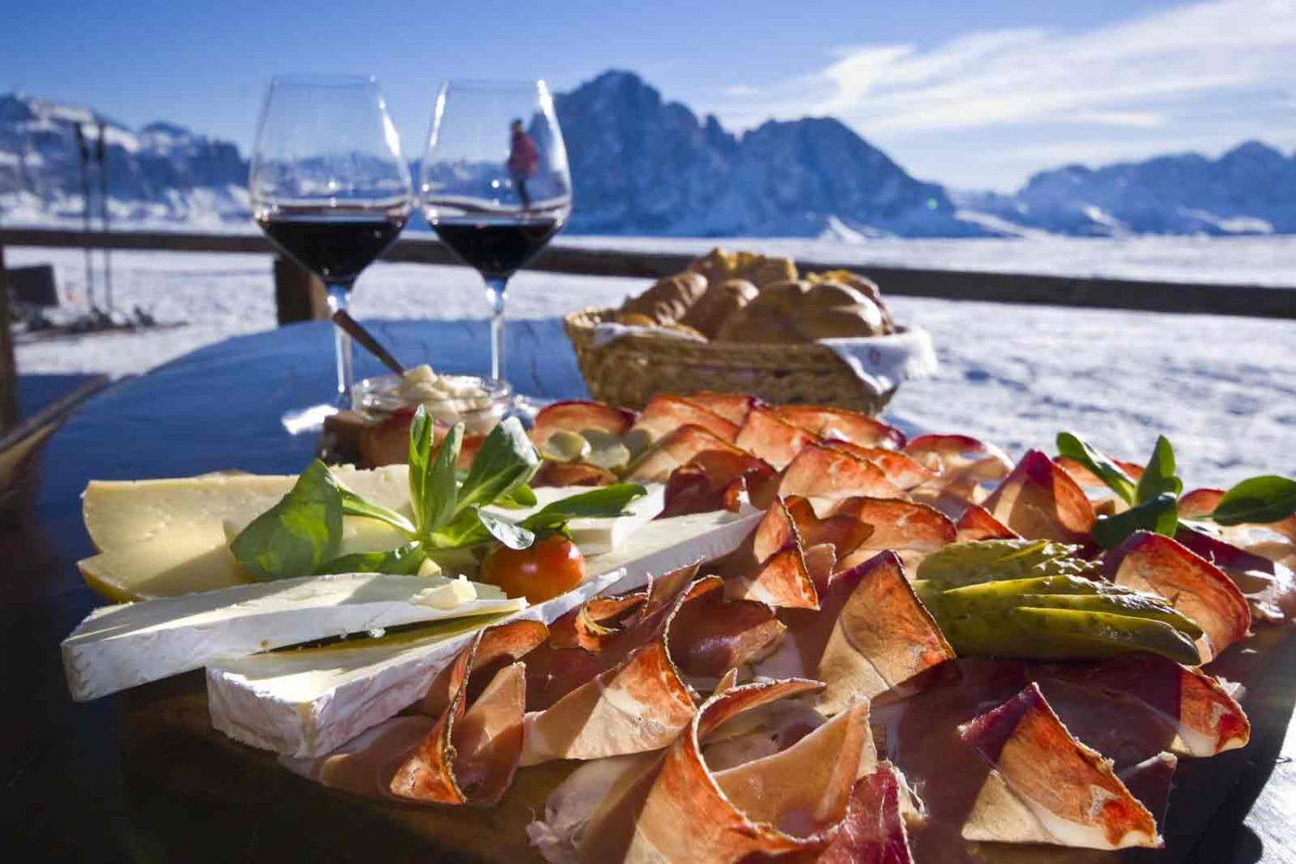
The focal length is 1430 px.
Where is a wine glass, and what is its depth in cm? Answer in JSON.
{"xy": [329, 192], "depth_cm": 77.3}
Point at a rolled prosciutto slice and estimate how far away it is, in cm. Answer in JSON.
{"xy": [445, 734], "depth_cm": 34.8}
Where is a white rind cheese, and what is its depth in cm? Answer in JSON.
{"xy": [409, 669], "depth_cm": 37.8}
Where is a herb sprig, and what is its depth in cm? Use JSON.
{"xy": [432, 508], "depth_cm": 43.8}
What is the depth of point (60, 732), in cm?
39.4
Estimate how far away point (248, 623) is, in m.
0.389
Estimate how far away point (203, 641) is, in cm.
38.5
